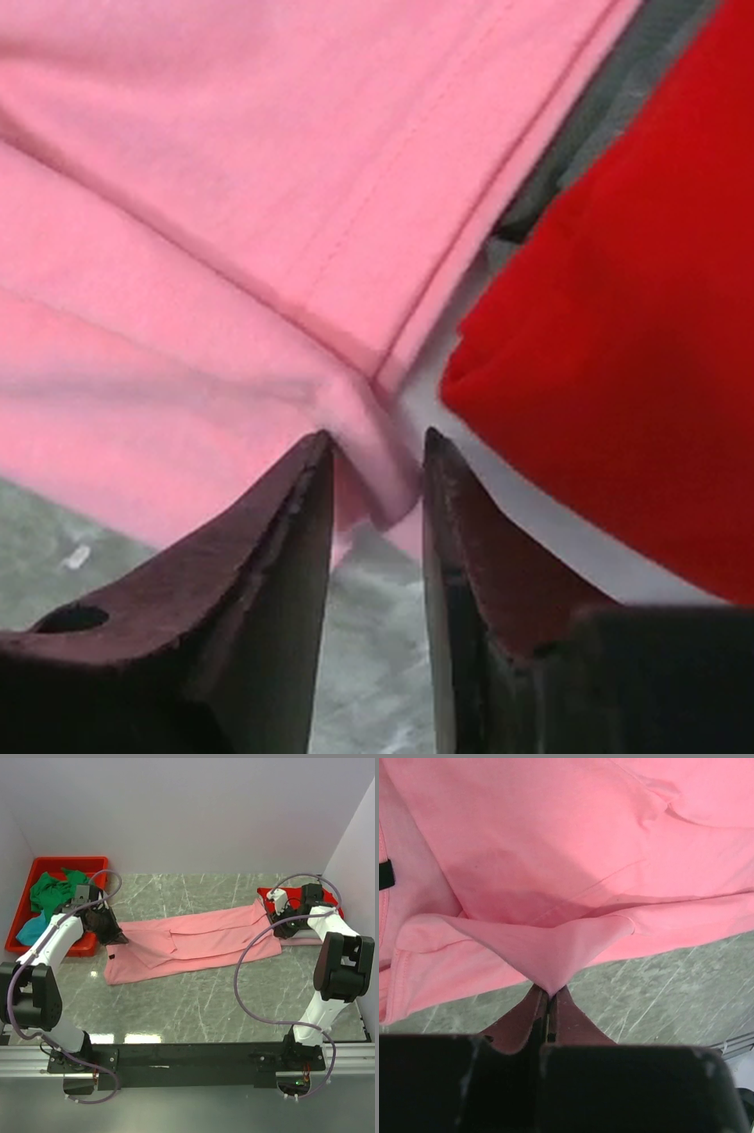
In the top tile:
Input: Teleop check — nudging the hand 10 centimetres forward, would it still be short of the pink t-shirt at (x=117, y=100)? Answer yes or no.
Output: no
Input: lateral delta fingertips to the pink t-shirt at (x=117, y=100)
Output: Approximately 5.3 centimetres left.
